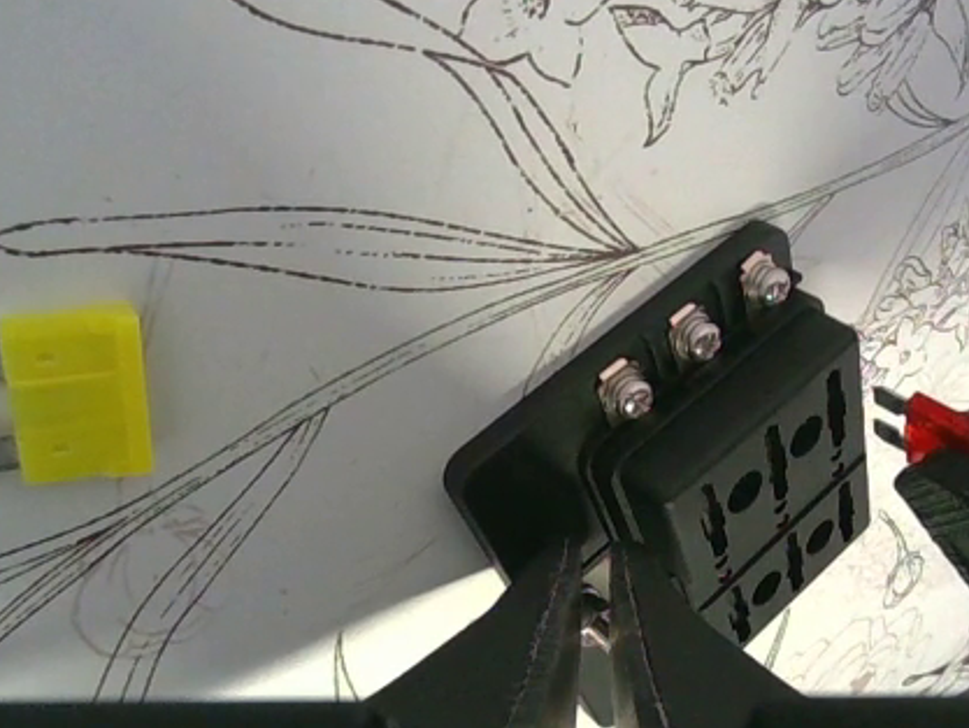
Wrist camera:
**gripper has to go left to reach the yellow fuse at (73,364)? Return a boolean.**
true

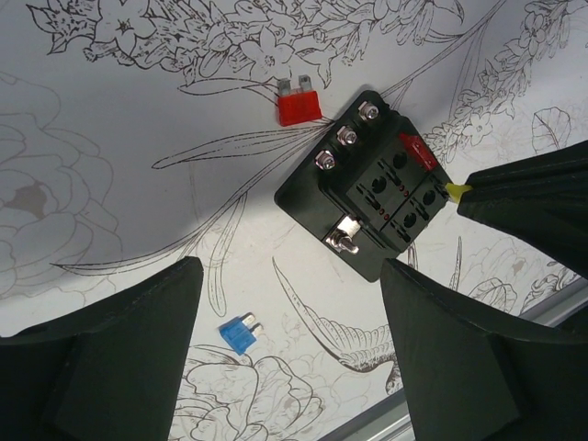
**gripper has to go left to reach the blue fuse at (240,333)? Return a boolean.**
true

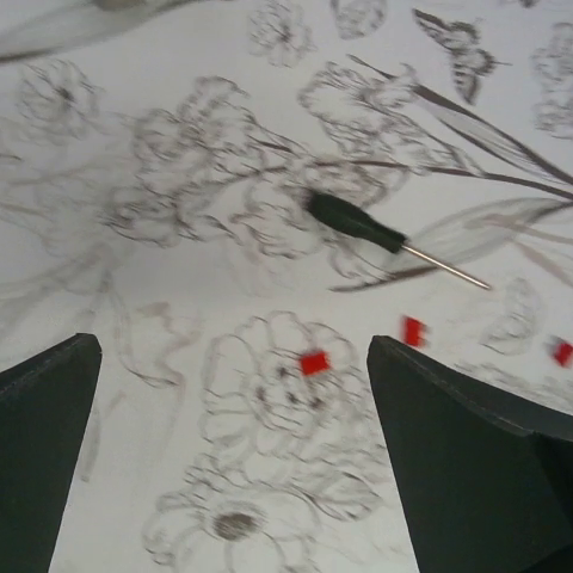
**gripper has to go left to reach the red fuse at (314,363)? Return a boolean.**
false

